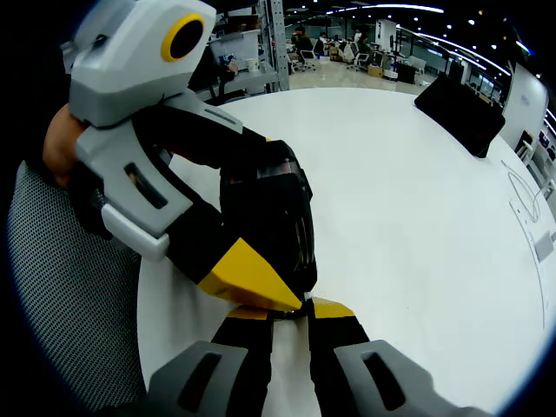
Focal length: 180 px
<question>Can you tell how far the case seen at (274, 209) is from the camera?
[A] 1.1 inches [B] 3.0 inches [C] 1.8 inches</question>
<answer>[B]</answer>
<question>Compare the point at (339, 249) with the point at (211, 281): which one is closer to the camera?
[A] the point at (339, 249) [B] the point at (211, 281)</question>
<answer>[B]</answer>
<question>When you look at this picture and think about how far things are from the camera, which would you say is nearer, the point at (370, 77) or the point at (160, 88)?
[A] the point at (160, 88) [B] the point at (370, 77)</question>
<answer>[A]</answer>
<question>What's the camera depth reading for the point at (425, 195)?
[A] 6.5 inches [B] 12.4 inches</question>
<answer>[A]</answer>
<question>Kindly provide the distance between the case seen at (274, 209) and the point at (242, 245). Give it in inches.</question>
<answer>0.8 inches</answer>
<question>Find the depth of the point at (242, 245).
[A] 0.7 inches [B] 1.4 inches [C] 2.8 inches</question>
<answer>[C]</answer>
